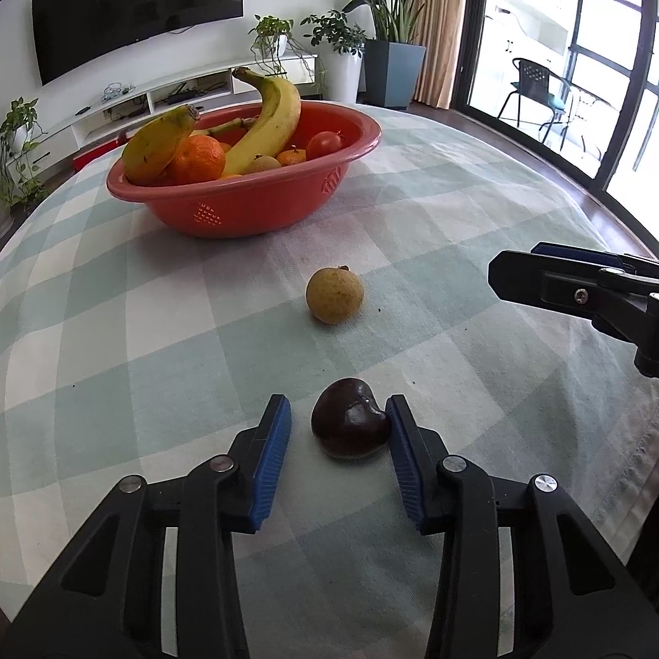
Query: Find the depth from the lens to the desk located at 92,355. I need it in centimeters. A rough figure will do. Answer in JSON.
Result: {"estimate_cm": 14}
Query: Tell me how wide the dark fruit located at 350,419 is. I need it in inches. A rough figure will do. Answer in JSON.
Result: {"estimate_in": 1}
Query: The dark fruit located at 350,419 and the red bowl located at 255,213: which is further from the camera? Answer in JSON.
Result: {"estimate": "red bowl"}
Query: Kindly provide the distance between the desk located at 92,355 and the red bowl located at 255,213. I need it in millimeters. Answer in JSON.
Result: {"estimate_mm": 123}
